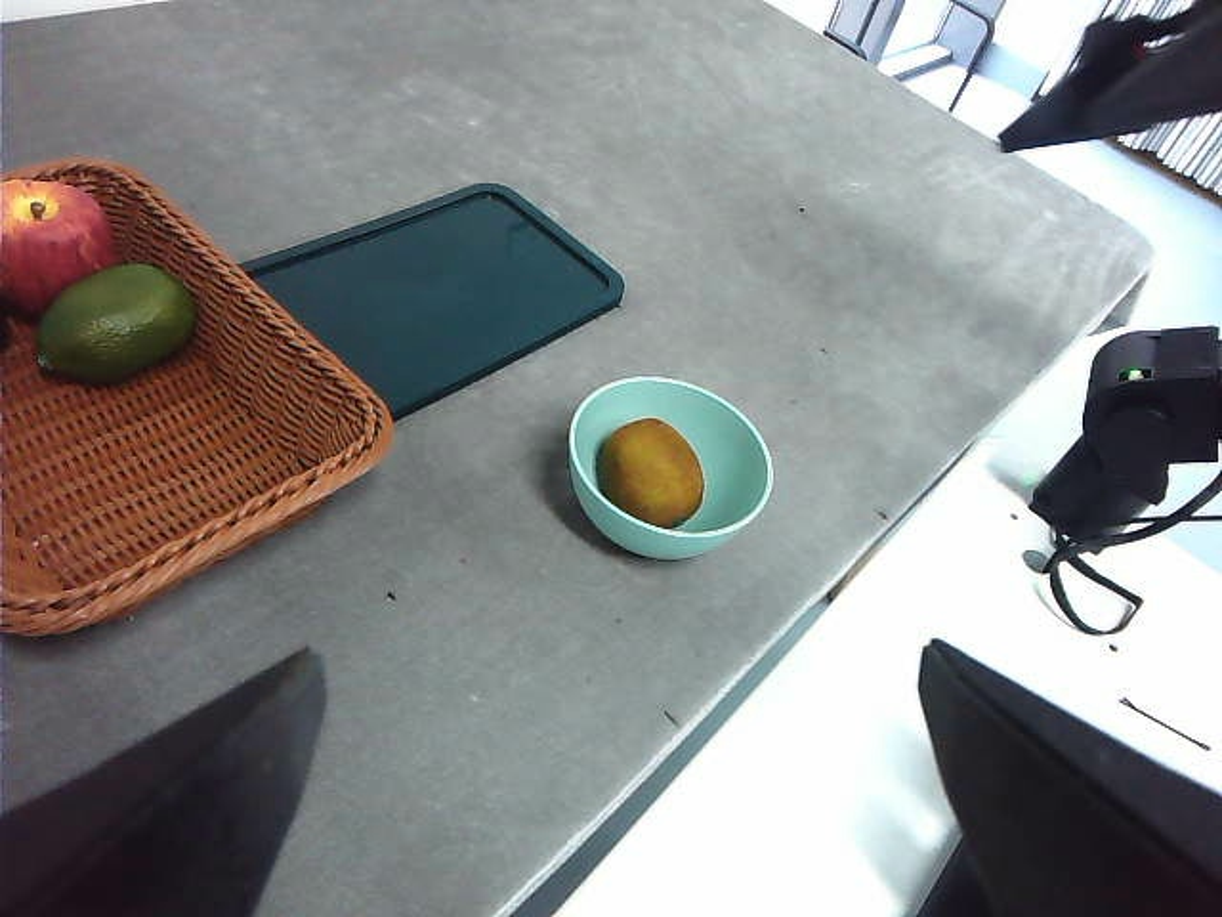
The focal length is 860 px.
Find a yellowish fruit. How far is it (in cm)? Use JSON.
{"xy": [650, 472], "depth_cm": 49.6}
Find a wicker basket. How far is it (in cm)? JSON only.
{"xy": [174, 457], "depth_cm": 46.8}
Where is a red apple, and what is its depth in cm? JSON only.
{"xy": [48, 243], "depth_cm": 46.2}
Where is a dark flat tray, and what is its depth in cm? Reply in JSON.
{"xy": [434, 289], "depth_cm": 61.7}
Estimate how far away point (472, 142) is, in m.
0.758
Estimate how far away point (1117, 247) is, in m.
0.923
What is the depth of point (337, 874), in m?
0.366
